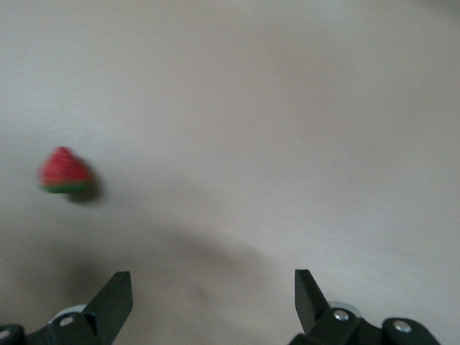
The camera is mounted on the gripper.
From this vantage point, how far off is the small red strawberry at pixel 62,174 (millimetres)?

209

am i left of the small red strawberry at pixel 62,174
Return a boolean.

False

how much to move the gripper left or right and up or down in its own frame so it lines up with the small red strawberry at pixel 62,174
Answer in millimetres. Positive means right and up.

-117, 54

